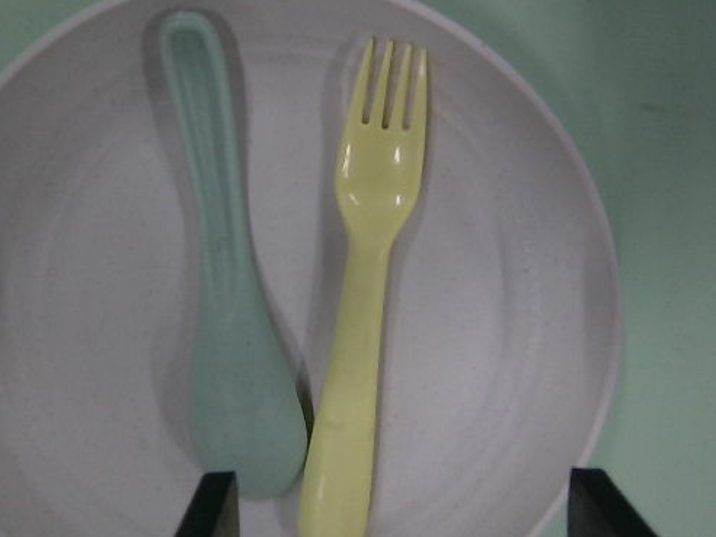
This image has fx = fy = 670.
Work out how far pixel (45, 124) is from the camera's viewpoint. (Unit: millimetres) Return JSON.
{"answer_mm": 187}
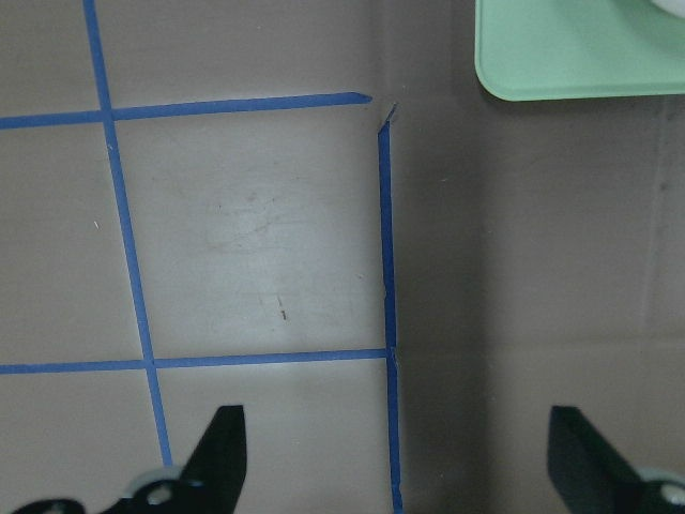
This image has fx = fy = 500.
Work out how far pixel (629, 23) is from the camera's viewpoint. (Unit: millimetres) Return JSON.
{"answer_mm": 407}
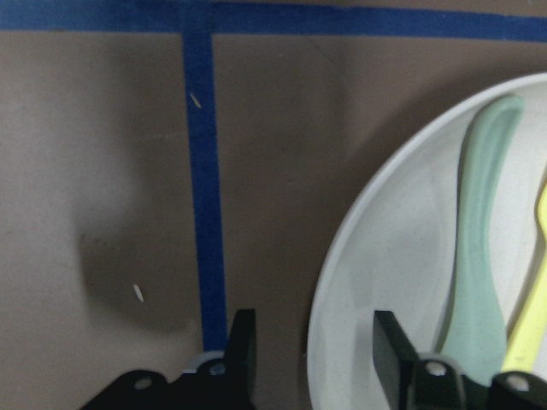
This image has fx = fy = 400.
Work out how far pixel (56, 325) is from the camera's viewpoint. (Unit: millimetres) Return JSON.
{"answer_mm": 147}
